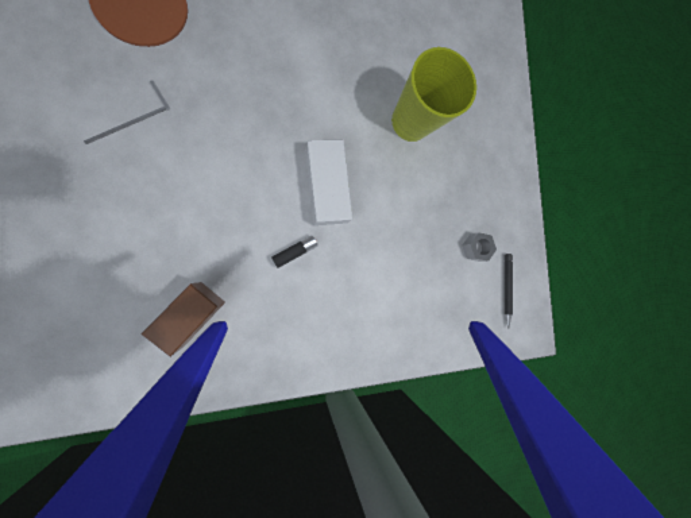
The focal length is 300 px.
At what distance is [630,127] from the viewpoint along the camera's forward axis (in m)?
1.249

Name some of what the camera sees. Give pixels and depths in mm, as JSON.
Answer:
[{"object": "hex key", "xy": [135, 120], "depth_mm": 299}, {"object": "nut", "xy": [485, 243], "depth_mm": 370}, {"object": "battery", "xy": [294, 251], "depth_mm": 315}, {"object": "block", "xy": [182, 319], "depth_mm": 266}, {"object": "box", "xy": [328, 182], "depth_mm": 313}, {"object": "cup", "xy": [437, 89], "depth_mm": 333}]

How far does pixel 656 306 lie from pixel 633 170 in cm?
57.4

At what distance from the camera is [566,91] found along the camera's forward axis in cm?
118.6

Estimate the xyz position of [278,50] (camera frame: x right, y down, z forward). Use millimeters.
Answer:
(-75, -235, 335)

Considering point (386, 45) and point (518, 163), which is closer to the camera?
point (386, 45)

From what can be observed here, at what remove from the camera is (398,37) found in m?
0.367

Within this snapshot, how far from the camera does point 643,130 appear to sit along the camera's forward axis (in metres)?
1.262

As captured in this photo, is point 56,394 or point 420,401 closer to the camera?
point 56,394

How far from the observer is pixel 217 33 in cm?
32.2

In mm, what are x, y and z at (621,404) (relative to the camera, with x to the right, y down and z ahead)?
(1089, 573, 1177)

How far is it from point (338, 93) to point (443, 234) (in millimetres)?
208

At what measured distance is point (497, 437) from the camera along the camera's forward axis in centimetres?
105.7

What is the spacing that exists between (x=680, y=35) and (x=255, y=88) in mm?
2055

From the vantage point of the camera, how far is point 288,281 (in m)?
0.327

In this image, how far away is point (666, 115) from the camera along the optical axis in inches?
50.93

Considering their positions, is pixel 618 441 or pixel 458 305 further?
pixel 618 441

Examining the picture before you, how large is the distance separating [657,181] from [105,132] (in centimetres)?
185.3
